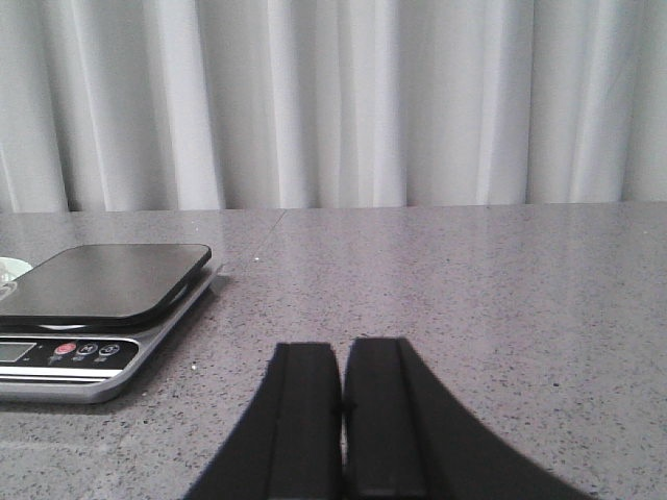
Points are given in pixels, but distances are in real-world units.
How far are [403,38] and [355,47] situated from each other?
0.208 ft

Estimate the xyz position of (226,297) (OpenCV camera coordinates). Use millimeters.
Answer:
(-91, 52, 452)

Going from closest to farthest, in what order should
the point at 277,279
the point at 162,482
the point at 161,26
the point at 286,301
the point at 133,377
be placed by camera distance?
1. the point at 162,482
2. the point at 133,377
3. the point at 286,301
4. the point at 277,279
5. the point at 161,26

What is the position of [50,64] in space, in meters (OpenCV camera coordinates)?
(-0.398, -0.248, 0.737)

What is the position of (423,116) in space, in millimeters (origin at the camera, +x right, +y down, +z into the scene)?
(128, -167, 705)

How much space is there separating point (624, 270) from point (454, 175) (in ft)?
0.96

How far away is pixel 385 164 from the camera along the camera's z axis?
0.72 metres

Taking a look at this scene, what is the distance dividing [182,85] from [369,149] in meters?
0.27

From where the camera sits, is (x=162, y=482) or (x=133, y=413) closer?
(x=162, y=482)

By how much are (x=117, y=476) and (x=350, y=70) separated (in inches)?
22.61

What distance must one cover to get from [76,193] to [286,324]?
1.801 ft

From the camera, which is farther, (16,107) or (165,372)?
(16,107)

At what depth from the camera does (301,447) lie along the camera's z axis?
0.07m

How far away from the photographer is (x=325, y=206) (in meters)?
0.76

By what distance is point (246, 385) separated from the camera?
32.1 cm

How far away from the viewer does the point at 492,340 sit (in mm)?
362

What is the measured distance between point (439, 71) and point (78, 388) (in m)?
0.57

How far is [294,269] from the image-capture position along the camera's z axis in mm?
510

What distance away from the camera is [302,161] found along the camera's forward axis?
28.93 inches

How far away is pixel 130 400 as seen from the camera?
1.020ft

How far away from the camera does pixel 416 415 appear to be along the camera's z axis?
8.1cm

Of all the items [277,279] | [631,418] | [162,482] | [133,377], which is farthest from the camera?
[277,279]
